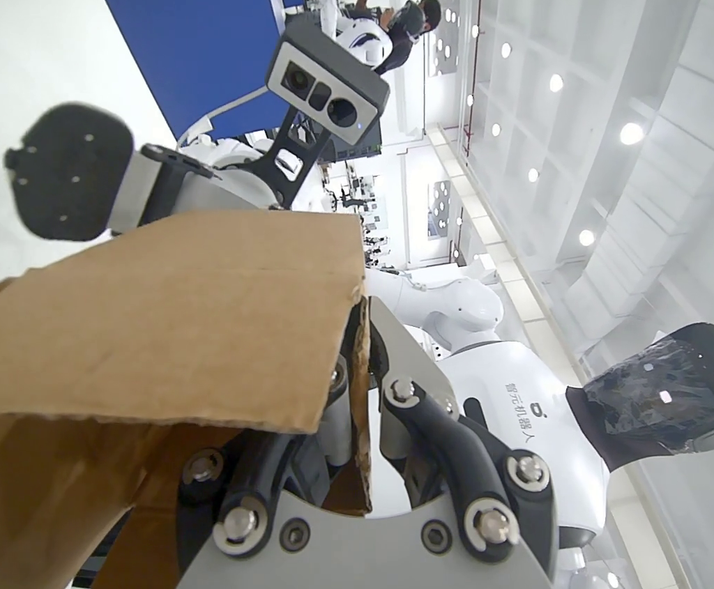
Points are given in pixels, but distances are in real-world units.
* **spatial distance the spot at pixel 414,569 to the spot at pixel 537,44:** 629.9 centimeters
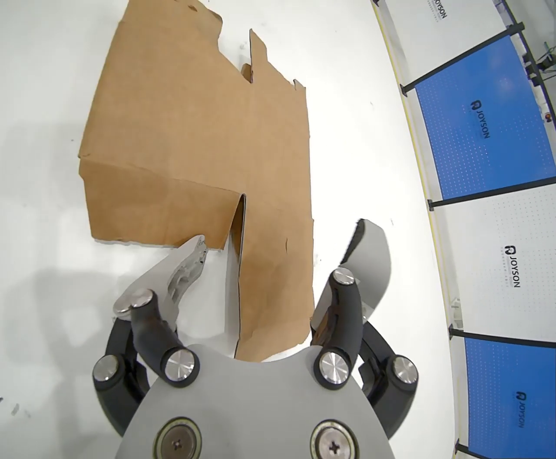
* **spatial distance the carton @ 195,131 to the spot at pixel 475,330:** 326.3 centimeters
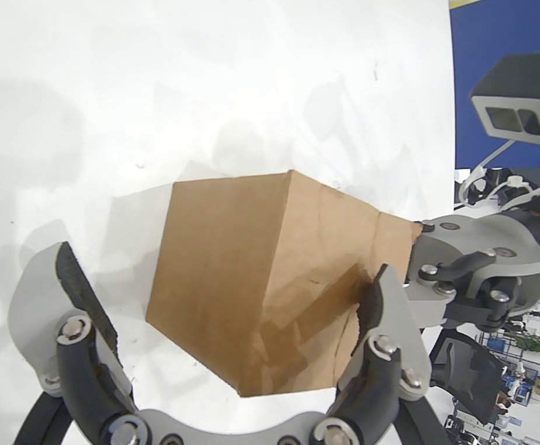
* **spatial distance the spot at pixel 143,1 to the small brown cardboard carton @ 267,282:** 14.6 centimeters
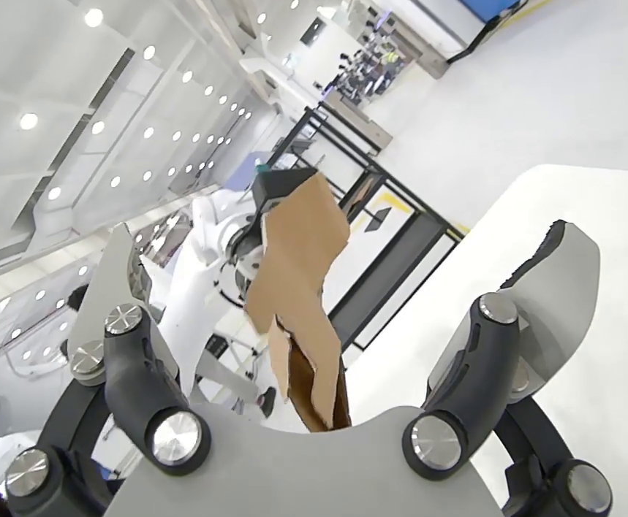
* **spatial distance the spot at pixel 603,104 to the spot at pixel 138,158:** 621.6 centimeters
